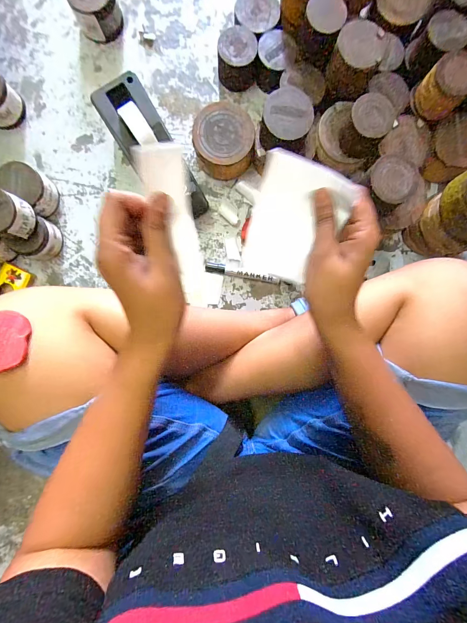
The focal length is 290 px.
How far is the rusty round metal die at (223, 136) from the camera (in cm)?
48.4
